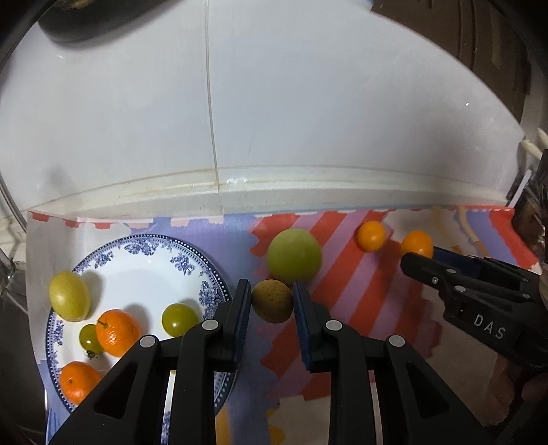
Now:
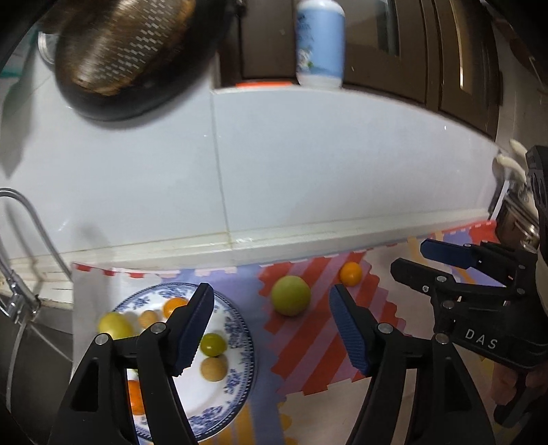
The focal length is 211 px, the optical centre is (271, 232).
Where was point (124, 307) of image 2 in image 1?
[85, 266]
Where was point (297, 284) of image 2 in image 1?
[303, 242]
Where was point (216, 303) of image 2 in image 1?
[192, 262]
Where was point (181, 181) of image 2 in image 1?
[158, 100]
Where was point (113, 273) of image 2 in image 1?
[77, 224]
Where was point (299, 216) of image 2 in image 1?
[310, 154]
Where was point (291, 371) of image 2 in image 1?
[289, 366]
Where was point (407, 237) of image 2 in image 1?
[431, 204]
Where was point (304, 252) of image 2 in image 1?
[313, 203]
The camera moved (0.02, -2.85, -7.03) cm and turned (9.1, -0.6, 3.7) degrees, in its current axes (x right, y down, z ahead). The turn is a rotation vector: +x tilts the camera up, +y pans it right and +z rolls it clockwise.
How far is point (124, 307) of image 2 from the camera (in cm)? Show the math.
Match in image 1: (85, 266)
Lens distortion: too large to triangulate
Depth by eye ~ 23.3 cm
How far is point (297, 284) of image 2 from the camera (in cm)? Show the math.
Match in image 1: (303, 242)
Lens distortion: small
Corrected for the turn = (303, 242) rotated by (-9.1, 0.6, -3.7) degrees = (308, 274)
Parallax in x = 308 - 297 = 11 px
Pixels from centre = 308 - 271 = 37 px
Depth = (focal length * move right - pixels from centre * move ahead) / parallax = (211 * 0.02 - 37 * (-7.03)) / 11 = (4.22 - (-260.11)) / 11 = 264.33 / 11 = 24.0 cm
